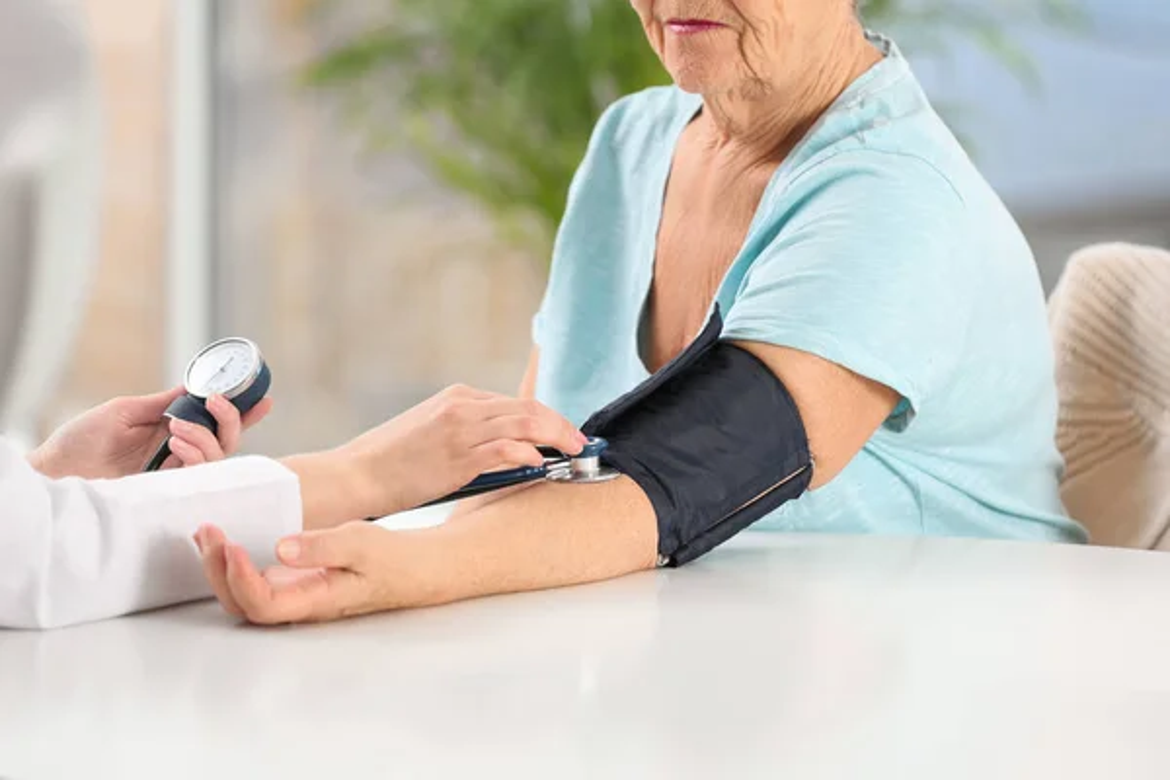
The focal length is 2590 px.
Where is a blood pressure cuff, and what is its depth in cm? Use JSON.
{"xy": [708, 445], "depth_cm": 171.4}
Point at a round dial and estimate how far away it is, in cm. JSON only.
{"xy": [223, 369], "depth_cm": 180.1}
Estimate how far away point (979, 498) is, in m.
2.063
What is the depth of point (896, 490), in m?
2.028
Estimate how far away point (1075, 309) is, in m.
2.252
